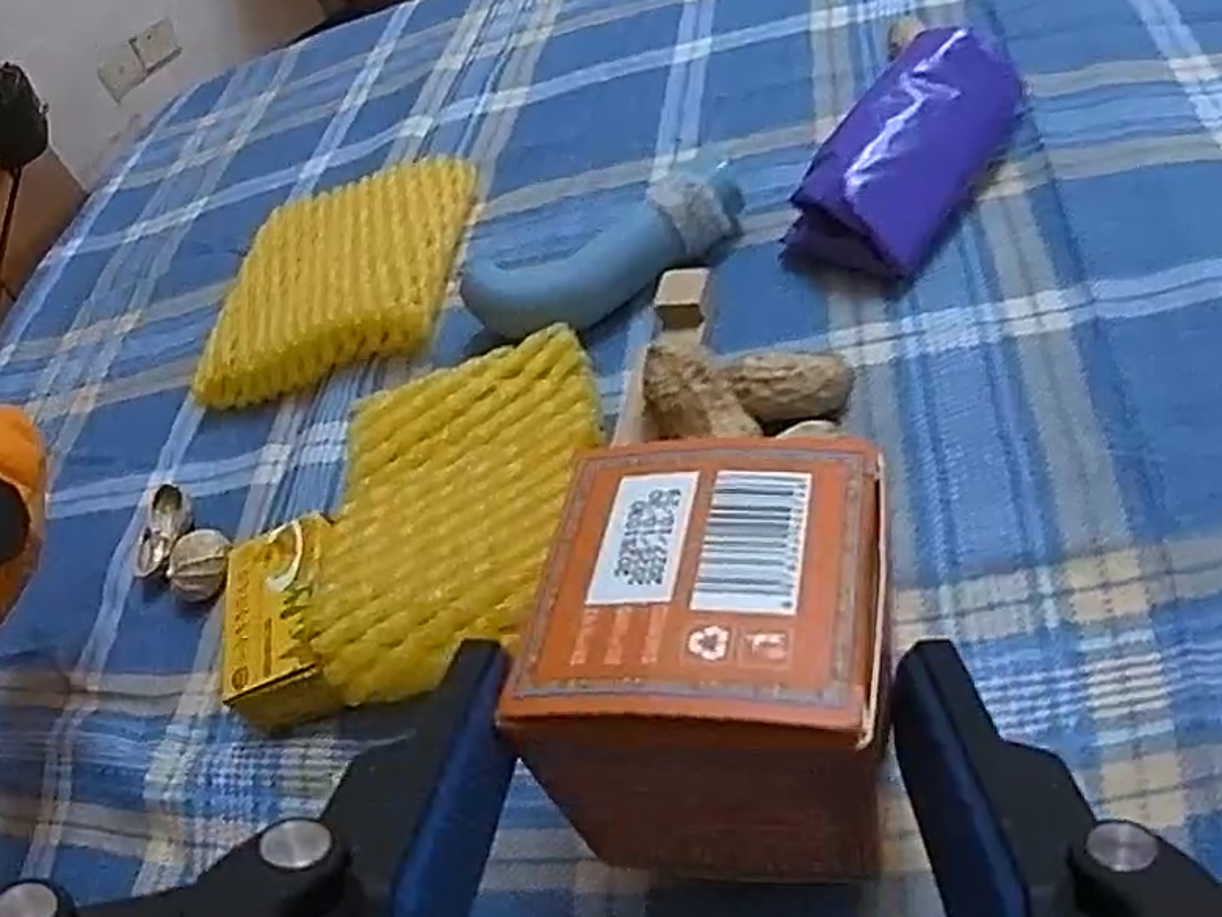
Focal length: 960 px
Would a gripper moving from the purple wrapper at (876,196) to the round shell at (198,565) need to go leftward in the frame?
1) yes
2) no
1)
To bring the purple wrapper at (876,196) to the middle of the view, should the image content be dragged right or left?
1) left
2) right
1)
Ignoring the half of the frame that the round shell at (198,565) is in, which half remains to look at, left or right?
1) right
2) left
1)
